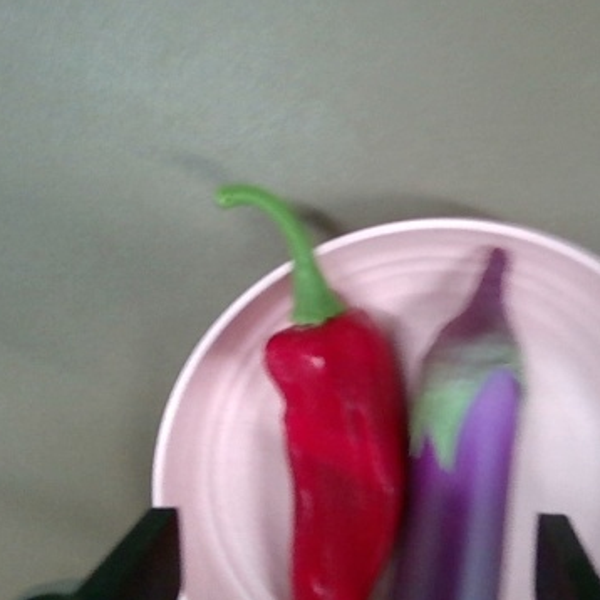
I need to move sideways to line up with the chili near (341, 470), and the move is 0.8 centimeters left.
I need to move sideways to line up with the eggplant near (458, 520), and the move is 2.9 centimeters right.
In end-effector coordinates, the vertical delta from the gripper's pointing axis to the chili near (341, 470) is 0.7 centimeters up.
